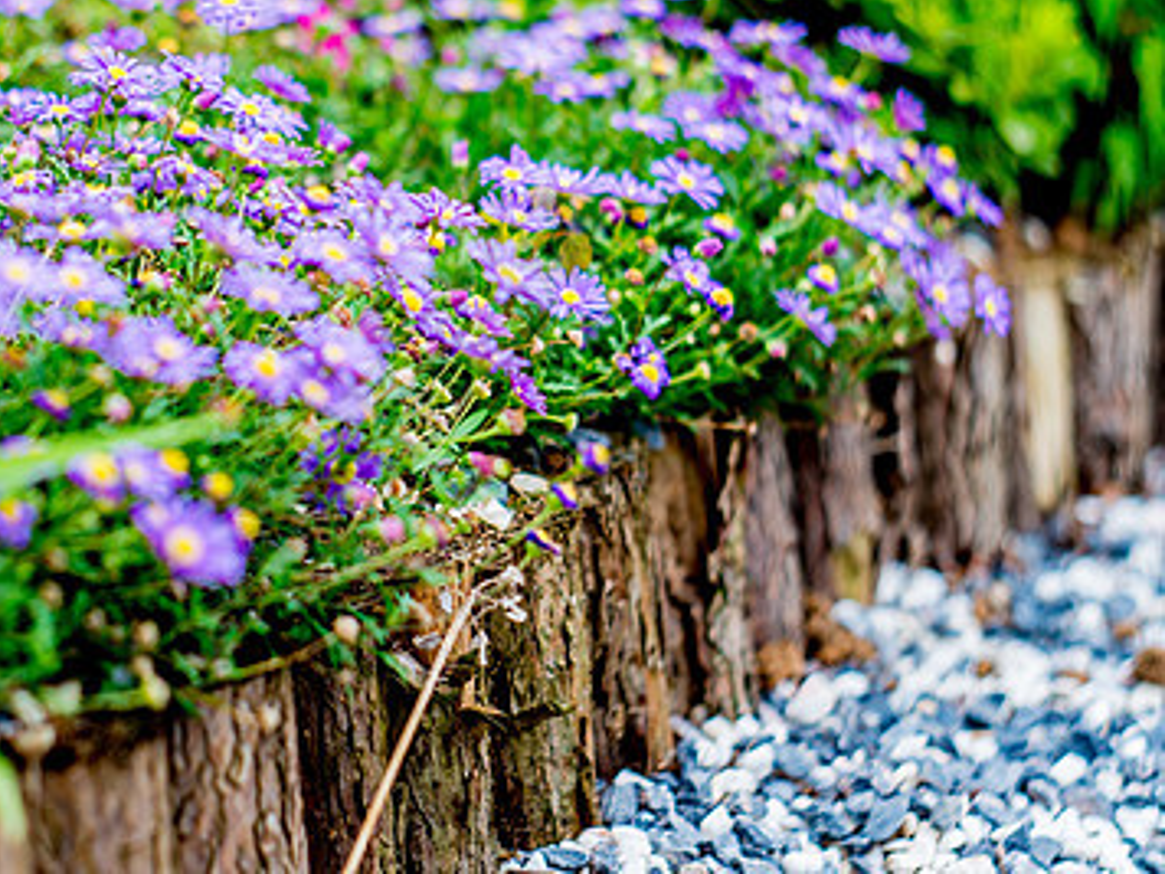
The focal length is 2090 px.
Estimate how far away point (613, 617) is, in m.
0.797
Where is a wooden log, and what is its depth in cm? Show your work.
Pixel: (662, 594)
Edges: (649, 767), (675, 430)
Size in the image = sqrt((675 - 649)**2 + (767 - 430)**2) = 338 px
Real size ~ 13.5 cm
Depth = focal length * real size / size in the image = 2090 * 13.5 / 338 = 83.5 cm
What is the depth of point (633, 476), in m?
0.806
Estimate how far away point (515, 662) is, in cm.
73.5
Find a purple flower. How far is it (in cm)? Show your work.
Pixel: (194, 541)
Edges: (135, 509), (243, 567)
Size in the image = sqrt((243 - 135)**2 + (567 - 509)**2) = 123 px
Real size ~ 3.3 cm
Depth = focal length * real size / size in the image = 2090 * 3.3 / 123 = 56.1 cm
